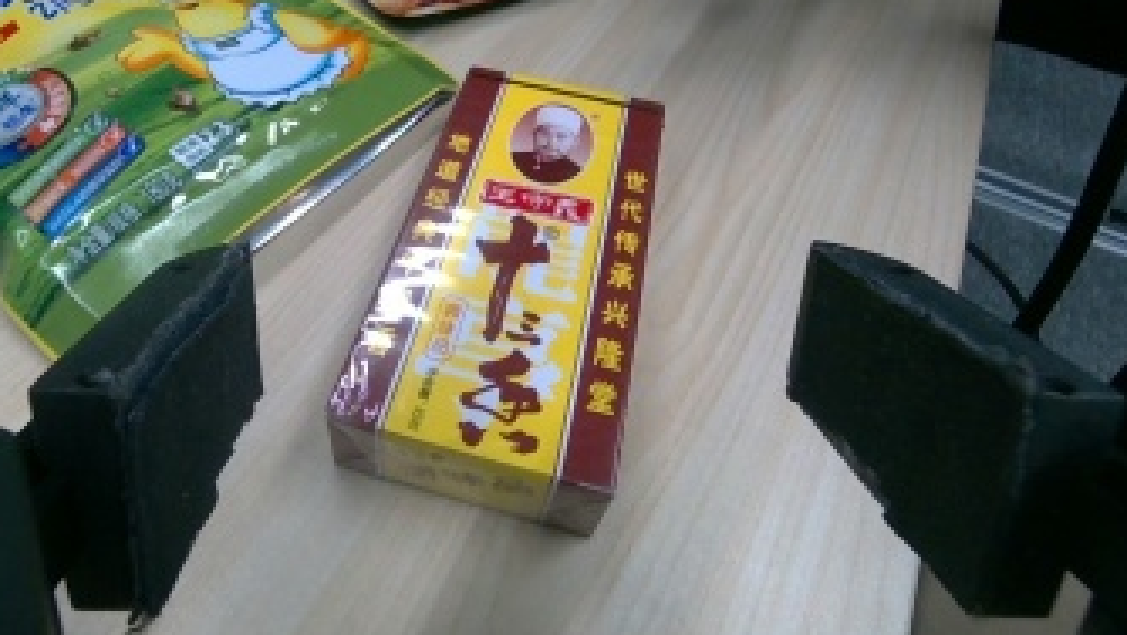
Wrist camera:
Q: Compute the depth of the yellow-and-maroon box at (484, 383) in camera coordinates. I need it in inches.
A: 6.0 inches
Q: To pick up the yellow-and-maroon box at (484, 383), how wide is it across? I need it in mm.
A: 58 millimeters
